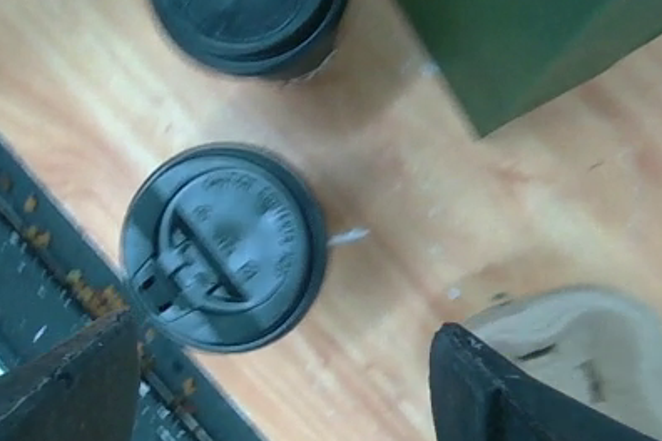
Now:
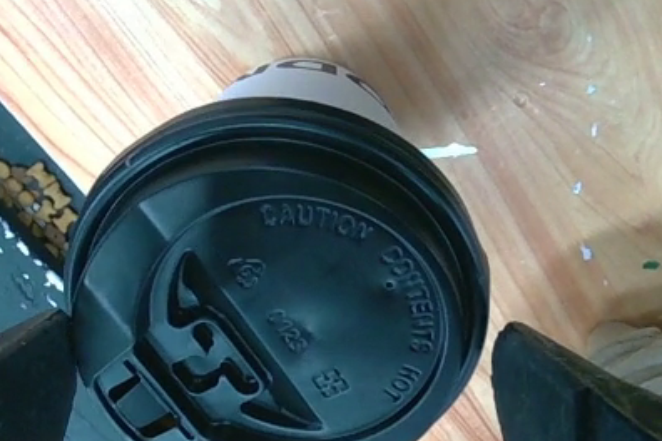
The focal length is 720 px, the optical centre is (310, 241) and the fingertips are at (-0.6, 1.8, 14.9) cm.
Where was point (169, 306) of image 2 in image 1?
[169, 242]
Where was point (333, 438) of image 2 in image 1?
[252, 306]
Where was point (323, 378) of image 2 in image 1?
[246, 267]
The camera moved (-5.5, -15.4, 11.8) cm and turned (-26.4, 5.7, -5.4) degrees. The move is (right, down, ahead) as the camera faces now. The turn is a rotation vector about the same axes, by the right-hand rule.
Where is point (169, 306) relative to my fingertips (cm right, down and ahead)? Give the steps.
Match in image 1: (169, 242)
Lens distortion: small
Without the rotation = (169, 242) rotated by (26.4, -5.7, 5.4) degrees = (87, -140)
Disparity in y = -140 − 306 = -446 px
Pixels from centre = -140 − 241 = -381 px
Depth = (focal length × move down − pixels from centre × move ahead) / disparity = (720 × (-15.4) − (-381) × 11.8) / (-446) = (-11088 − (-4495.8)) / (-446) = -6592.2 / (-446) = 14.8 cm
Right of the camera = (x − centre x) × depth / focal length = (169 − 310) × 14.8 / 720 = -2.9 cm
Down from the camera = (y − centre y) × depth / focal length = (306 − 241) × 14.8 / 720 = 1.3 cm
Offset = (right, down, depth) − fingertips = (-2.9, 1.3, 14.8) − (-0.6, 1.8, 14.9) = (-2.3, -0.5, -0.1) cm
Would the fingertips close on that exact spot? maybe
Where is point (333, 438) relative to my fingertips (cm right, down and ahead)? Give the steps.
Match in image 1: (252, 306)
Lens distortion: small
Without the rotation = (252, 306) rotated by (26.4, -5.7, 5.4) degrees = (181, -50)
Disparity in y = -50 − 438 = -488 px
Pixels from centre = -50 − 241 = -291 px
Depth = (focal length × move down − pixels from centre × move ahead) / disparity = (720 × (-15.4) − (-291) × 11.8) / (-488) = (-11088 − (-3433.8)) / (-488) = -7654.2 / (-488) = 15.7 cm
Right of the camera = (x − centre x) × depth / focal length = (333 − 310) × 15.7 / 720 = 0.5 cm
Down from the camera = (y − centre y) × depth / focal length = (438 − 241) × 15.7 / 720 = 4.3 cm
Offset = (right, down, depth) − fingertips = (0.5, 4.3, 15.7) − (-0.6, 1.8, 14.9) = (1.1, 2.5, 0.8) cm
Would the fingertips close on that exact spot? no
